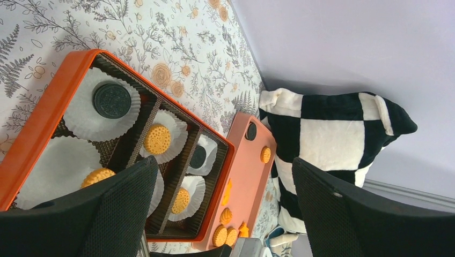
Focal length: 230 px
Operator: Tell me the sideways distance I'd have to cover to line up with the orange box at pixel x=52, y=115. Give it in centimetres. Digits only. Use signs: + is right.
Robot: -16.6
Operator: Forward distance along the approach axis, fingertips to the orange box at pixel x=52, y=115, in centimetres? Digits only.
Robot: 6.9
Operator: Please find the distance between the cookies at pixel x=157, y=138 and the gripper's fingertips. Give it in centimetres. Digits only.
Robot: 24.6
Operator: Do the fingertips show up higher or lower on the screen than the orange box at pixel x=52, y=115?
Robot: lower
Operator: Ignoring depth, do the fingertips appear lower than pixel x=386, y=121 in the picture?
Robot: yes
